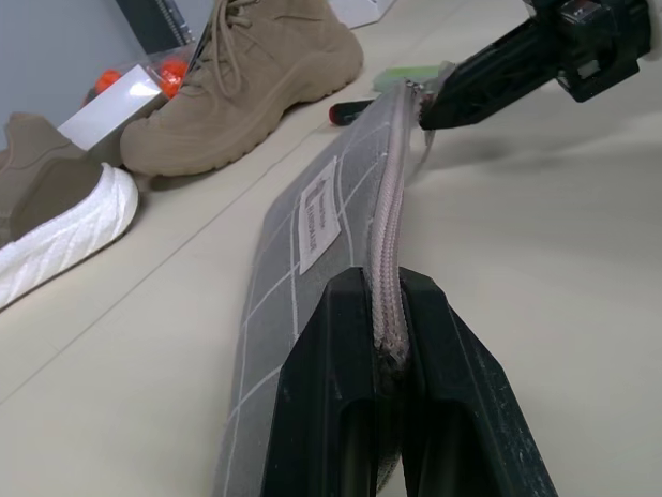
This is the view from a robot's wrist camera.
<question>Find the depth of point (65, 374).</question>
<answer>9.2 in</answer>
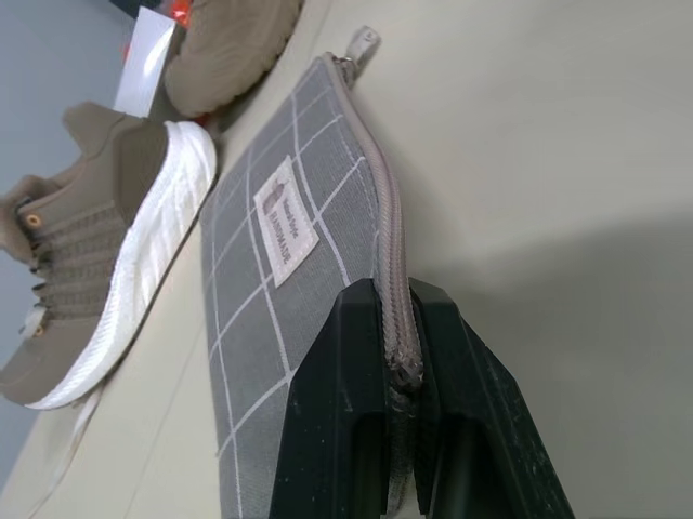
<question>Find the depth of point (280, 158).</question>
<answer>7.5 in</answer>
